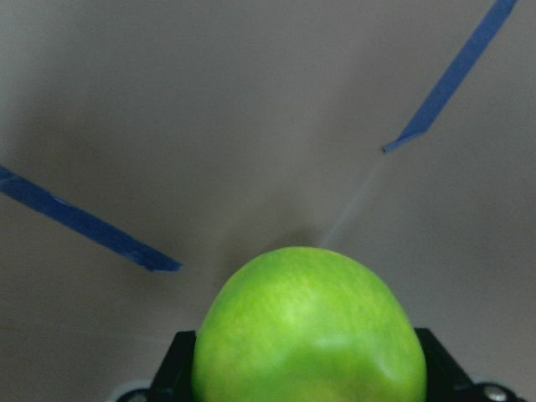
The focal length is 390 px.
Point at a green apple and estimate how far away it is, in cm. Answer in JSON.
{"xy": [304, 326], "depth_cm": 11.6}
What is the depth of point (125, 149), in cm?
16.7
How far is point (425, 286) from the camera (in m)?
0.199
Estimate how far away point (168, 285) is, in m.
0.181
